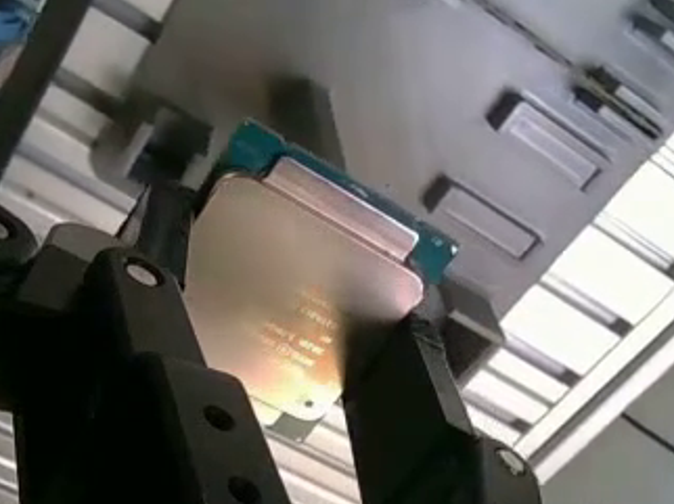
Judge whether the tray @ [513, 5] lies more than 20 centimeters away from the camera. Return JSON. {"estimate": true}
Tell me the distance from the camera to the cpu @ [304, 298]. Answer in cm. Return JSON. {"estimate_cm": 14.0}
Roughly how far is the cpu @ [304, 298] from the tray @ [513, 5] in the actual scene in cm? Return JSON. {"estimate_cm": 26.1}
Work out whether the spot at [365, 3] or the spot at [254, 496] is the more distant one. Return JSON. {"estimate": "spot at [365, 3]"}
Let me know the depth of the spot at [281, 5]. Answer in cm. Return JSON. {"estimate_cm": 35.3}
distance from camera to the spot at [587, 467] in cm? Return JSON. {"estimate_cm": 162.8}
What's the depth of the spot at [398, 404] in this frame in cm? Return JSON. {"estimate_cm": 13.6}
